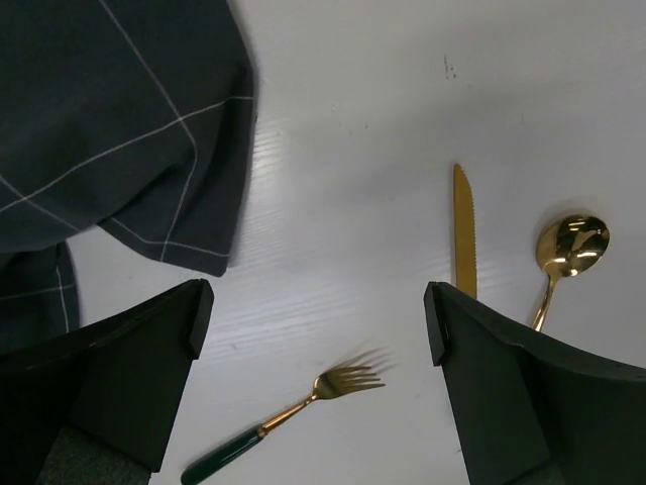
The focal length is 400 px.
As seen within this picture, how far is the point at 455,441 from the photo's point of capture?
0.306m

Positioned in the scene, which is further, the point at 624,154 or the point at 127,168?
the point at 624,154

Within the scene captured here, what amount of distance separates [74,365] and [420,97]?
21.6 centimetres

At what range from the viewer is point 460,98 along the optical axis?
0.233 meters

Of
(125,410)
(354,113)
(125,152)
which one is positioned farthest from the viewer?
(354,113)

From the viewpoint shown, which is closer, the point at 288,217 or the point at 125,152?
the point at 125,152

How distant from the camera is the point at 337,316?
0.276 m

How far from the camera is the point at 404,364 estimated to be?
11.29 inches

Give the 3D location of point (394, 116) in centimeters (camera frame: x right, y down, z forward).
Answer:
(3.7, -7.3, 23.7)

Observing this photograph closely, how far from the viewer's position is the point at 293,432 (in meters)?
0.307

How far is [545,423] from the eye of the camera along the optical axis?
7.1 centimetres

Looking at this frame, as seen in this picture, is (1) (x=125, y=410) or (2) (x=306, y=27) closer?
(1) (x=125, y=410)

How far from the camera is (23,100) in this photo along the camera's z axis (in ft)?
0.672

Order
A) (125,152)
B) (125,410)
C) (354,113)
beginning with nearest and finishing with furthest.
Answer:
(125,410) < (125,152) < (354,113)

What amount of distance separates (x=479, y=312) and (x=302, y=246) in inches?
6.45

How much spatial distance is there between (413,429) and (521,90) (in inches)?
9.85

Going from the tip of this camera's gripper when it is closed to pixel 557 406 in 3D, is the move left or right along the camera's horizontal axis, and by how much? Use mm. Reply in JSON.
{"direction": "right", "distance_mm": 44}

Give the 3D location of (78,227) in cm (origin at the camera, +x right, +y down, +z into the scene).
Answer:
(-14.9, -0.7, 23.0)

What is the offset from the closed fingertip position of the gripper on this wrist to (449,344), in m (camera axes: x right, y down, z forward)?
(0.044, 0.015, -0.021)

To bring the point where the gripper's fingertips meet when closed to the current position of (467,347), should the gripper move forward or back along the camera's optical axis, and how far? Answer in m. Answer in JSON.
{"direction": "back", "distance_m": 0.038}

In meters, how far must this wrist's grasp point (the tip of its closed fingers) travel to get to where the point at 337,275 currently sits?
0.118

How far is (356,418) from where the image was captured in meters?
0.302

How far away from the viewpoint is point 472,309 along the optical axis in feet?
0.370

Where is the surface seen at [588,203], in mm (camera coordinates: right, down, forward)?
(163, -23, 249)

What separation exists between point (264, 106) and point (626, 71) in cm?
21.1

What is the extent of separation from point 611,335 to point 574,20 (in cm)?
20.8

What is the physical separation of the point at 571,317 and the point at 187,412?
0.954 feet
